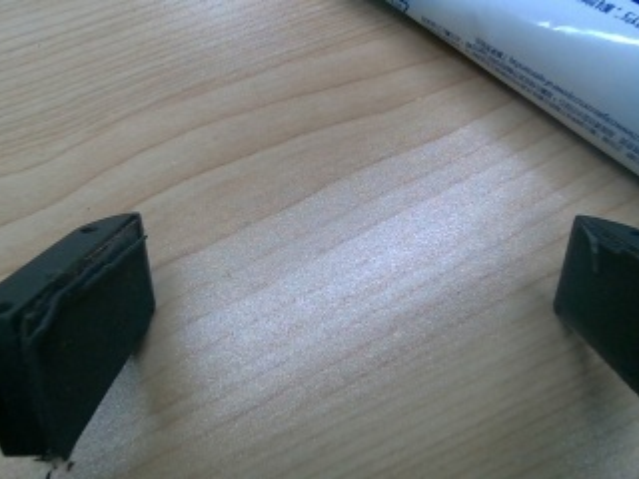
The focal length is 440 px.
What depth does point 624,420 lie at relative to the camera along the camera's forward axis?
0.090 m

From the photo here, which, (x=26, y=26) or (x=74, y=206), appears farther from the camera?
(x=26, y=26)

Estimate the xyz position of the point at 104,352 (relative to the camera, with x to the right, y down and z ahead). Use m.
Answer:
(-0.036, 0.019, 0.073)

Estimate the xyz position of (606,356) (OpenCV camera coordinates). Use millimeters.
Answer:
(51, 21, 76)

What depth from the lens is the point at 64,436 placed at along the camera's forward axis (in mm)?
62

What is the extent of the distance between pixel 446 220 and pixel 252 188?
0.049 m

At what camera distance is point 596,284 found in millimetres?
75

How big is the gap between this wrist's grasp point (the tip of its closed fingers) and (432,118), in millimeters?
41

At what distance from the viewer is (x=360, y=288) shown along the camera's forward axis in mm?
101

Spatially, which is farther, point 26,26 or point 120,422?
point 26,26

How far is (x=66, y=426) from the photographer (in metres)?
0.063

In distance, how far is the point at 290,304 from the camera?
0.099 metres

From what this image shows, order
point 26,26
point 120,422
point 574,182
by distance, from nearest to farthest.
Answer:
1. point 120,422
2. point 574,182
3. point 26,26

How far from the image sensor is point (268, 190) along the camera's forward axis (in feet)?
0.362

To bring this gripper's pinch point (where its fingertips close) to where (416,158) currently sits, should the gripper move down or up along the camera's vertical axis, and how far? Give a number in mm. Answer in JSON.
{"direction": "up", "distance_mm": 23}

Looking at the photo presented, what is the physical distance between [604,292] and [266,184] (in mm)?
77

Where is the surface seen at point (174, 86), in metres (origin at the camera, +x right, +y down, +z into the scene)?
(-0.041, -0.043, 0.123)

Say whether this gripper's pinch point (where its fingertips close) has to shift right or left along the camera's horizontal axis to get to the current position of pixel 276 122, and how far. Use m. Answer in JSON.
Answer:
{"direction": "left", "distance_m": 0.024}

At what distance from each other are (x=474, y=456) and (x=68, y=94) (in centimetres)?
13.7

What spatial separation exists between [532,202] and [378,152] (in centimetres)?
4.1

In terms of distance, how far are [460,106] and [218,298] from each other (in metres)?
0.083

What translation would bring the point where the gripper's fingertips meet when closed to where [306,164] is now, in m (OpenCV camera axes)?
(-0.015, -0.022, 0.002)

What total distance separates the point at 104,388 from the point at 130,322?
0.013 meters

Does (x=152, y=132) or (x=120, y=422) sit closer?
(x=120, y=422)

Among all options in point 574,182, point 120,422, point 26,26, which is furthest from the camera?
point 26,26

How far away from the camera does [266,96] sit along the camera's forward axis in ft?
0.400

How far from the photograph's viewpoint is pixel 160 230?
10.6 centimetres
